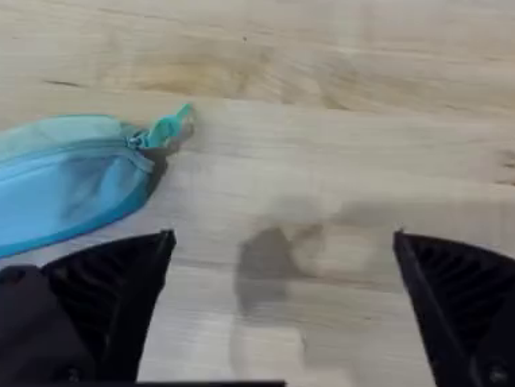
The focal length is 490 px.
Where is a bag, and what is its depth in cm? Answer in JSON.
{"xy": [11, 193], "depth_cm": 31.8}
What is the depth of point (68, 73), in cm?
40.6
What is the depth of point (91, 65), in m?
0.405
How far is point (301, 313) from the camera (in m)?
0.376
